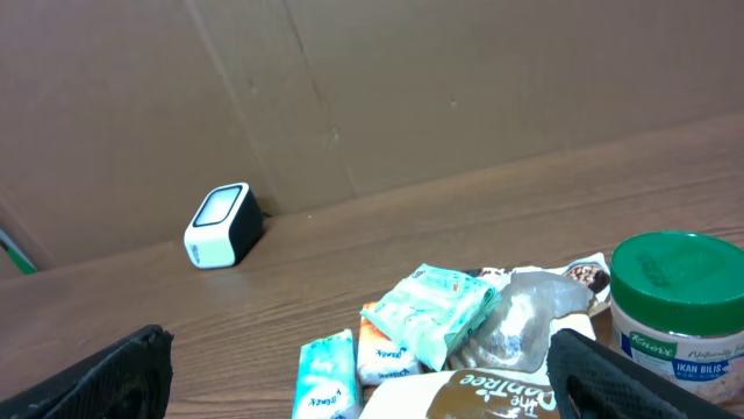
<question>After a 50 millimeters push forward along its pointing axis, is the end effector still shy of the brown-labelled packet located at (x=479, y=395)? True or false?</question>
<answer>True.</answer>
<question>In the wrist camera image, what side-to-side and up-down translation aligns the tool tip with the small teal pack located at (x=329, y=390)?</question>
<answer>Move 30 millimeters left and 173 millimeters down.</answer>
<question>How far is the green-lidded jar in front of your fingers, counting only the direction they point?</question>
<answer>About 107 millimeters.</answer>
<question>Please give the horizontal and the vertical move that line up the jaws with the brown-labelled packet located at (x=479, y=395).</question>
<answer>Shift 58 millimeters right and 101 millimeters down.</answer>
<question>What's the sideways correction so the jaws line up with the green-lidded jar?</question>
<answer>From here, 174 millimeters right.</answer>
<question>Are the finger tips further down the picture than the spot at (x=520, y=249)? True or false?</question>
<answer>True.</answer>
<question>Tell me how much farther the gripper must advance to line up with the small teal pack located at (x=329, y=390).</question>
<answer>Roughly 130 millimeters.</answer>
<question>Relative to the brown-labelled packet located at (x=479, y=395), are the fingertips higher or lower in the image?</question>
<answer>The fingertips are higher in the image.</answer>
